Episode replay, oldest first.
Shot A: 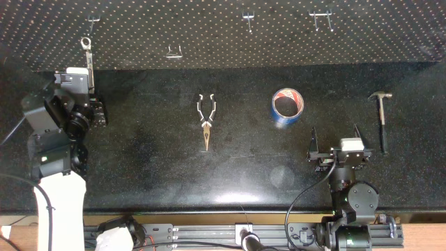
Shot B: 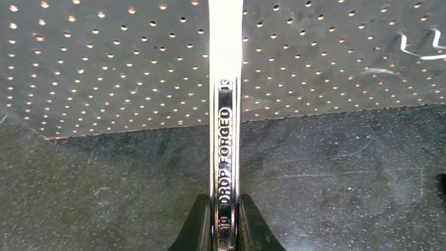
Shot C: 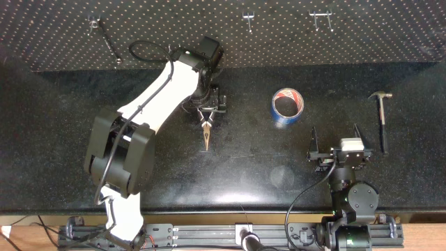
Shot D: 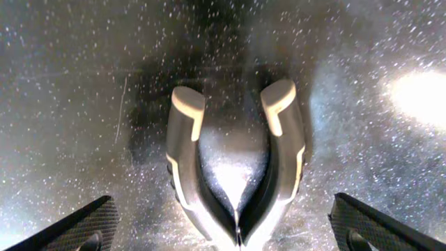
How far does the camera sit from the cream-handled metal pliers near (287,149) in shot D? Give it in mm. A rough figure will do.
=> 86
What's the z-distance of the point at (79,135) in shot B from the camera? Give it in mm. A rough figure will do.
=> 329
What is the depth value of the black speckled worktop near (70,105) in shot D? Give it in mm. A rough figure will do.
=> 92
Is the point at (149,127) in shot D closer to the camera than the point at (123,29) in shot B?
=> yes
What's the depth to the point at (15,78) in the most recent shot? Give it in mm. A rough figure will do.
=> 86
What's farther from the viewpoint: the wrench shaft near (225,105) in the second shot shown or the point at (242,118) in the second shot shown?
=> point at (242,118) in the second shot shown
